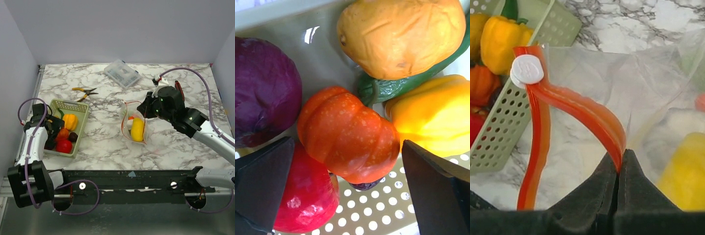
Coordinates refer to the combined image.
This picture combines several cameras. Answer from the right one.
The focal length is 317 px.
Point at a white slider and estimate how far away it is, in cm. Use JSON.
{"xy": [525, 71], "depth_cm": 14.7}
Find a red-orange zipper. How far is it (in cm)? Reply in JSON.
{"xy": [577, 109], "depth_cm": 13.0}
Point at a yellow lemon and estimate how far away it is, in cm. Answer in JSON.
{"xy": [696, 169], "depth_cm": 26.0}
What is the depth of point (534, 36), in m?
0.402
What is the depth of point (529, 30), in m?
0.468
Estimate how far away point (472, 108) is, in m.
0.470
